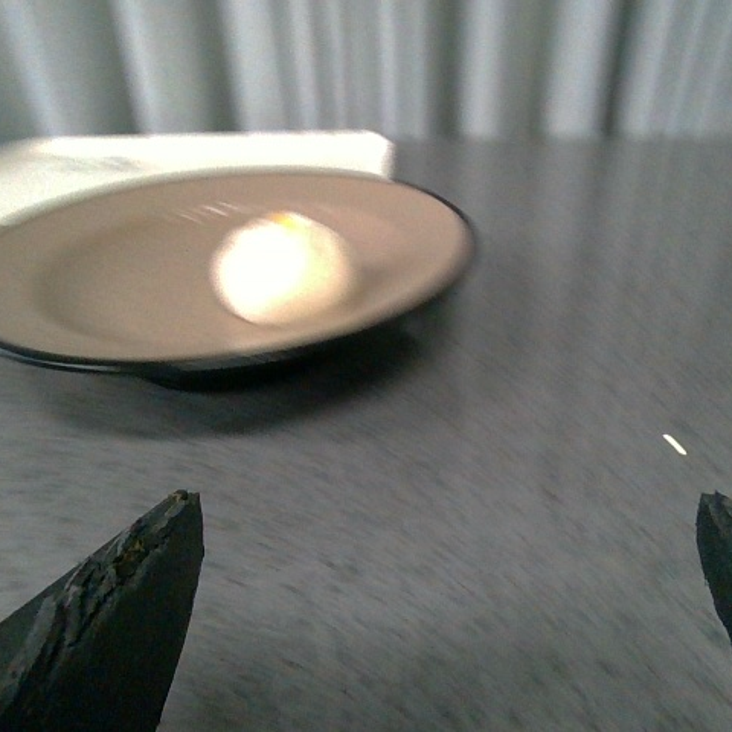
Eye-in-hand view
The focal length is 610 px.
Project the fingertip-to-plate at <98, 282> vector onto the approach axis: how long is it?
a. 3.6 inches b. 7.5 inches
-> b
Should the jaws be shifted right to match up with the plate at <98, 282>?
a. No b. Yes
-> a
